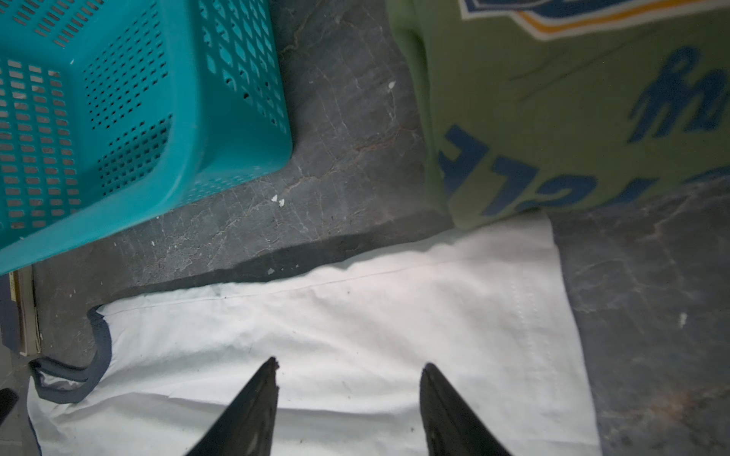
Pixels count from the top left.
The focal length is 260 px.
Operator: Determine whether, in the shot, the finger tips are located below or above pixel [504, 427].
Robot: above
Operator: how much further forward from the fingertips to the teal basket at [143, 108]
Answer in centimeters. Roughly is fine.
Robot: 20
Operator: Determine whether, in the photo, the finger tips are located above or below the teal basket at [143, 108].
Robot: below
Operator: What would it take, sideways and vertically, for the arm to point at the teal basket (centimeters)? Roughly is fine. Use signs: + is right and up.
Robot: -20, 7
